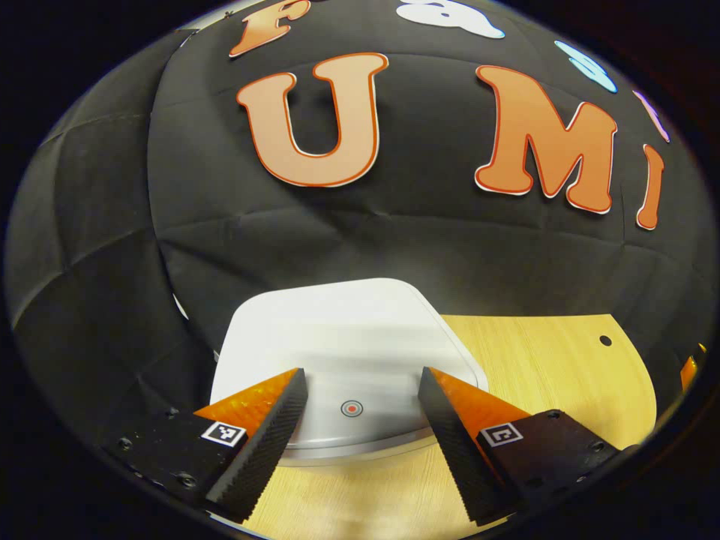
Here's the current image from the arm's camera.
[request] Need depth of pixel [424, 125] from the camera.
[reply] Roughly 32.8 centimetres
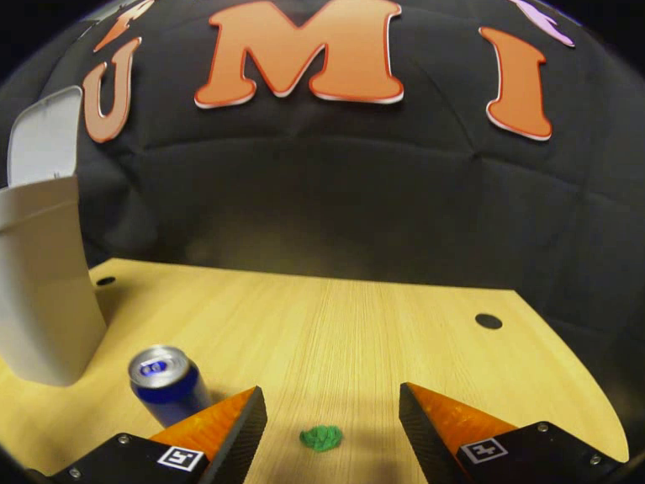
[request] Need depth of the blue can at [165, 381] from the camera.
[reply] Roughly 13.6 centimetres
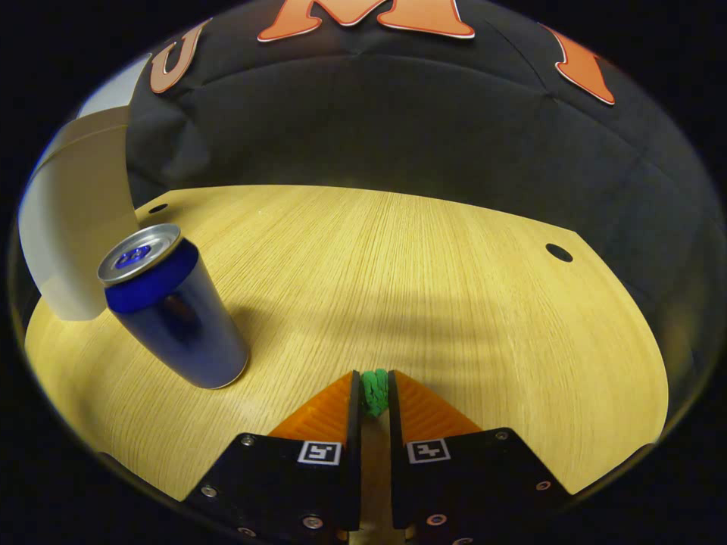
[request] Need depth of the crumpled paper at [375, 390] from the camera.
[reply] Roughly 12.4 centimetres
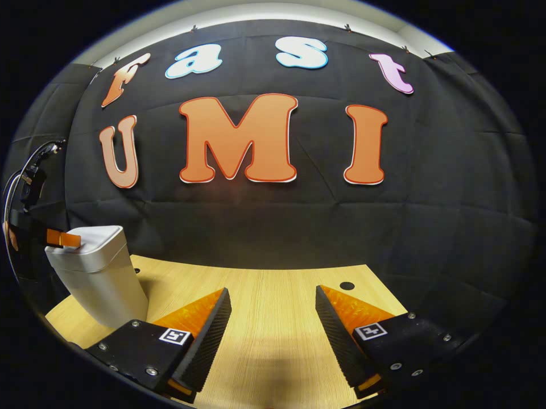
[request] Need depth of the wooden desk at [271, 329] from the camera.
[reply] Roughly 33.2 centimetres
